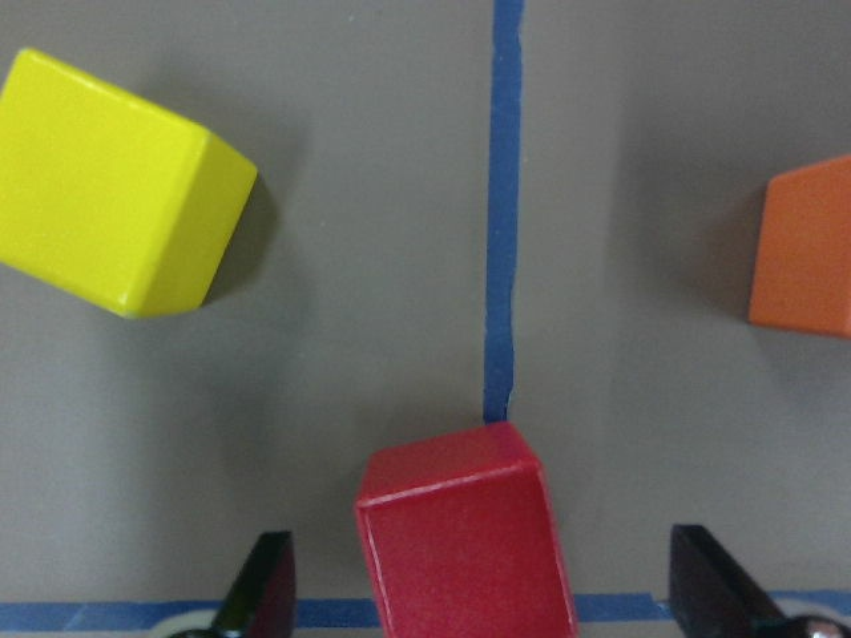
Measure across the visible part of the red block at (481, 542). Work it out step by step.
Physical size ≈ 4.7 cm
Edge pixels: (370, 567), (553, 526)
Size in the image = √((553 - 370)² + (567 - 526)²) = 188 px
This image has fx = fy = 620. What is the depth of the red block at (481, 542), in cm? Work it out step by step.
Distance from the camera = focal length · physical size / size in the image = 620 · 4.7 / 188 = 15.5 cm
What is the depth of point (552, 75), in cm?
19.6
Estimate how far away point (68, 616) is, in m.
0.204
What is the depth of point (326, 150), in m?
0.196
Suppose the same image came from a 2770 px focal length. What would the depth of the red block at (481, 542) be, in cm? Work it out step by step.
Distance from the camera = focal length · physical size / size in the image = 2770 · 4.7 / 188 = 69.2 cm
